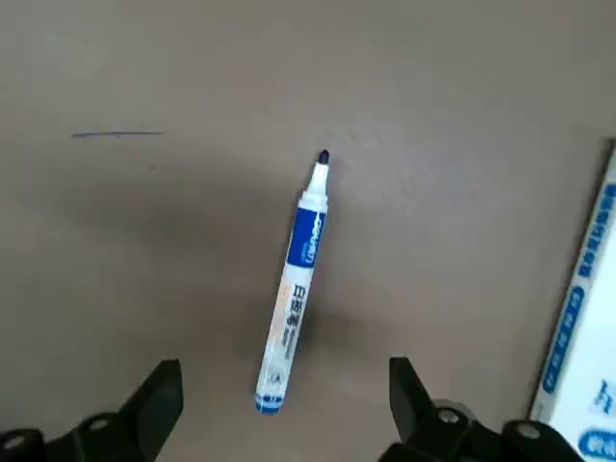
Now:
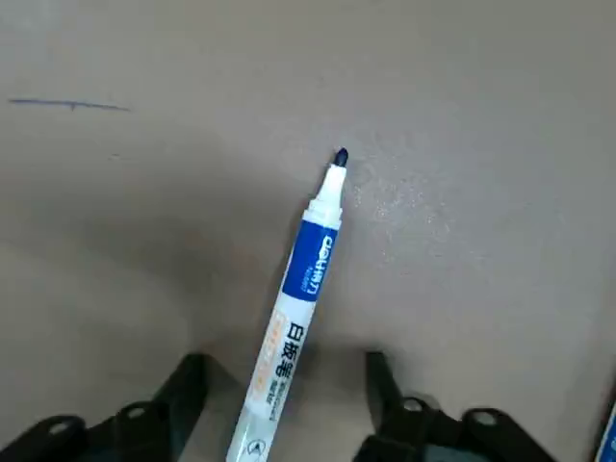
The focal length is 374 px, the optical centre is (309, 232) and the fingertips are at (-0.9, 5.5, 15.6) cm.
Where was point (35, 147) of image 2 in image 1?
[93, 168]
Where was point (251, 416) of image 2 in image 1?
[271, 354]
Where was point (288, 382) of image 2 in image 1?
[297, 330]
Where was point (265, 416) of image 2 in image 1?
[281, 355]
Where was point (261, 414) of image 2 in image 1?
[278, 353]
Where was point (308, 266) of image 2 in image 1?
[305, 241]
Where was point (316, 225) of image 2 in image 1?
[308, 211]
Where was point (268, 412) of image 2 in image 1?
[283, 352]
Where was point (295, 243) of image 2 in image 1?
[293, 225]
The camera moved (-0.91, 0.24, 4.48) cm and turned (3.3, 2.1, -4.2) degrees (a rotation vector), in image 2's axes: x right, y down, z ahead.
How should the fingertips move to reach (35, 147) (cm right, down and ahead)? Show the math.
In image 1: (93, 168)
Lens distortion: small
Corrected for the turn = (93, 168) rotated by (-3.3, -2.1, 4.2) degrees = (81, 173)
Parallax in x = 81 - 35 = 46 px
Pixels from centre = 81 - 309 = -228 px
Depth = (focal length * move right - pixels from centre * move ahead) / parallax = (374 * (-0.91) - (-228) * 4.48) / 46 = (-340.34 - (-1021.44)) / 46 = 681.1 / 46 = 14.8 cm
Right of the camera ~ -11.0 cm
Down from the camera ~ -3.4 cm
From the fingertips = (right, down, depth) - fingertips = (-11.0, -3.4, 14.8) - (-0.9, 5.5, 15.6) = (-10.1, -8.9, -0.8) cm
Between the fingers? no
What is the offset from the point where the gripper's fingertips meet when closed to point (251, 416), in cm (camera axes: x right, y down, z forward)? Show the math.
In image 1: (271, 354)
Lens distortion: small
Corrected for the turn = (271, 354) rotated by (-3.3, -2.1, 4.2) degrees = (246, 375)
Parallax in y = 375 - 416 = -41 px
Pixels from centre = 375 - 232 = 143 px
Depth = (focal length * move down - pixels from centre * move ahead) / parallax = (374 * 0.24 - 143 * 4.48) / (-41) = (89.76 - 640.64) / (-41) = -550.88 / (-41) = 13.4 cm
Right of the camera = (x - centre x) * depth / focal length = (251 - 309) * 13.4 / 374 = -2.1 cm
Down from the camera = (y - centre y) * depth / focal length = (416 - 232) * 13.4 / 374 = 6.6 cm
From the fingertips = (right, down, depth) - fingertips = (-2.1, 6.6, 13.4) - (-0.9, 5.5, 15.6) = (-1.2, 1.1, -2.2) cm
Between the fingers? yes
